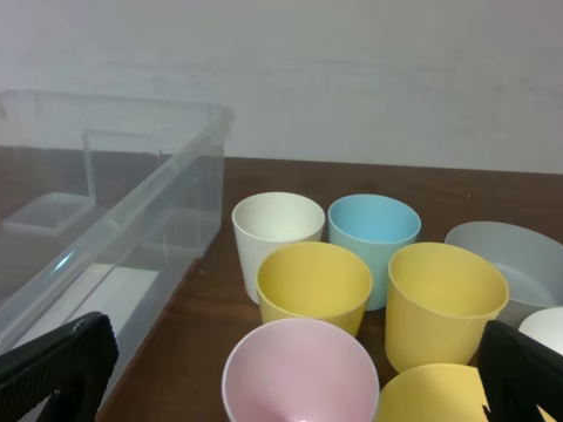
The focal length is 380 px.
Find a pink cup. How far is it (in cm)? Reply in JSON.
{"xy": [300, 375], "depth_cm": 23.0}
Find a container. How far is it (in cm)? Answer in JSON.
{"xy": [72, 177], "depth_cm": 46.4}
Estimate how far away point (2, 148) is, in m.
0.41
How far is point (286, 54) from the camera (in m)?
0.53
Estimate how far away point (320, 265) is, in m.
0.28
